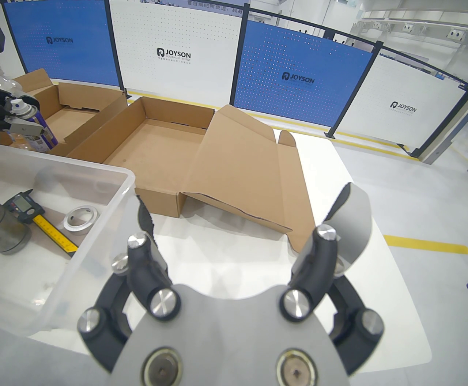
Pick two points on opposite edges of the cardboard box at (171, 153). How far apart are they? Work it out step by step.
Real span ≈ 48.0 cm
Opposite edges: (93, 133), (306, 189)
Span in pixels = √((306 - 93)² + (189 - 133)²) = 220 px
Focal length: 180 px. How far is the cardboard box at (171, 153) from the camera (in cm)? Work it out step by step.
Depth = focal length · real span / span in pixels = 180 · 48.0 / 220 = 39.3 cm
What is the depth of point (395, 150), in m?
2.42
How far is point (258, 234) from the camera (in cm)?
31.7
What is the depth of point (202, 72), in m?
2.13
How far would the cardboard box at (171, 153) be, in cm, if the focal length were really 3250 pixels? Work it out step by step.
Depth = focal length · real span / span in pixels = 3250 · 48.0 / 220 = 709.1 cm
